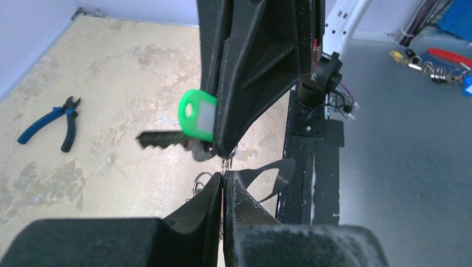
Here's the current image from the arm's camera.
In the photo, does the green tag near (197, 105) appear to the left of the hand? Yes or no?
Yes.
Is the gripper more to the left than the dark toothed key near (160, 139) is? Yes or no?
No.
